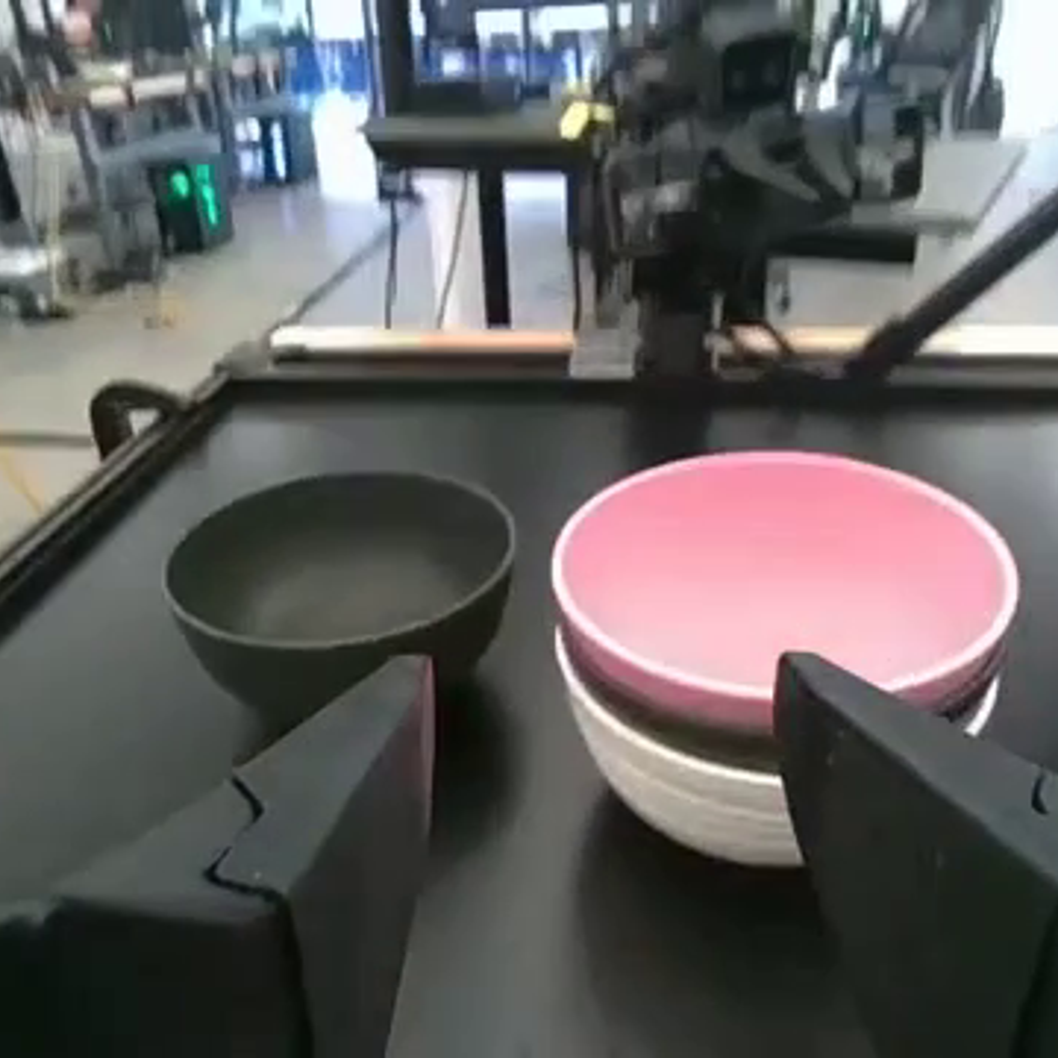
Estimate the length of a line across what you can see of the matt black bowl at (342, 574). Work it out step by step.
True size ≈ 14.5 cm
Edges: (183, 631), (512, 544)
Apparent size = √((512 − 183)² + (631 − 544)²) = 340 px
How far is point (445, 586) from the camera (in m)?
0.464
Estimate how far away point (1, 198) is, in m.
4.336
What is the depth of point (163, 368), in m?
3.520
